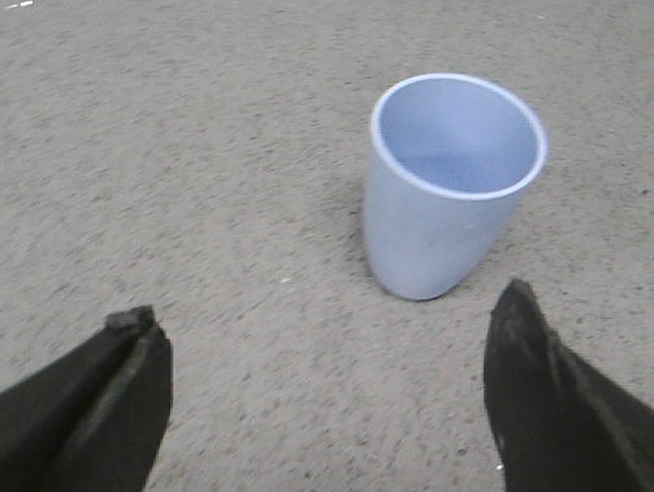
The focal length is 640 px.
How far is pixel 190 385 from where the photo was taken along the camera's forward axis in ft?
1.04

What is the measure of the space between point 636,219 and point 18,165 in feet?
1.25

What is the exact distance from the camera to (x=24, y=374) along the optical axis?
0.31m

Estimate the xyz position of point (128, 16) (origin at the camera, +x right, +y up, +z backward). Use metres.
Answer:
(-0.151, 0.174, -0.483)

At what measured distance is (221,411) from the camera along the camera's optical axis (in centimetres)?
31.0

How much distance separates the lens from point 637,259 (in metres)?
0.38

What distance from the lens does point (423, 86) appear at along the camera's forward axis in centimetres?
30.2

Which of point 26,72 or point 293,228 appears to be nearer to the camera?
point 293,228

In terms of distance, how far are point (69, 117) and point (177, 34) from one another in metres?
0.11

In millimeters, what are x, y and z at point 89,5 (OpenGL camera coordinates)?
(-181, 183, -487)

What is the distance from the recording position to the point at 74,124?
41.2 centimetres

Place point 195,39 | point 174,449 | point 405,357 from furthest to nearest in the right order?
point 195,39 → point 405,357 → point 174,449

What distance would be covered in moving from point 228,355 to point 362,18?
30.7 cm

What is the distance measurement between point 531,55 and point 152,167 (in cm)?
30.2

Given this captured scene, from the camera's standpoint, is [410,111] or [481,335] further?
[481,335]

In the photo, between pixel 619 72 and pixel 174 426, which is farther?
pixel 619 72

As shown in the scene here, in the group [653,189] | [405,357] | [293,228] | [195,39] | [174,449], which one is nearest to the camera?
[174,449]

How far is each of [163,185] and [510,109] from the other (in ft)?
0.68

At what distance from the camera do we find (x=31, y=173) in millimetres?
386

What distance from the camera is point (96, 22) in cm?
47.6

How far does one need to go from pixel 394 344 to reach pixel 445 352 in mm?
27

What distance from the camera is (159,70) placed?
0.45m

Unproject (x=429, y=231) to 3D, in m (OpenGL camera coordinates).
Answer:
(0.045, 0.007, -0.281)
